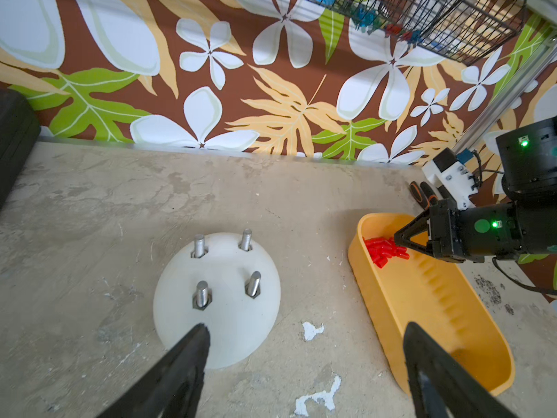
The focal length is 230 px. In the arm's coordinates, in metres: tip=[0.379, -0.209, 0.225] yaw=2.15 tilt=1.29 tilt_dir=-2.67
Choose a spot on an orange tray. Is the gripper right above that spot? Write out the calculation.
Orange tray: at (421, 289)
Spot straight below the gripper: (241, 412)
Gap right in the picture ≈ 0.271 m
Gap up in the picture ≈ 0.159 m
Picture right, in the arm's axes = (cos(yaw), sin(yaw)) = (cos(2.15), sin(2.15)) = (-0.547, 0.837)
Picture up, in the arm's axes = (-sin(yaw), cos(yaw)) = (-0.837, -0.547)
Move = gap right × picture right + gap up × picture up = 0.271 × (-0.547, 0.837) + 0.159 × (-0.837, -0.547) = (-0.281, 0.140) m
New position = tip + move = (0.379, -0.209) + (-0.281, 0.140) = (0.098, -0.069) m
Distance to move = √((-0.281)² + 0.140²) = 0.314 m
Lined up (within 0.02 m)? 0.314 ≥ 0.02, so no
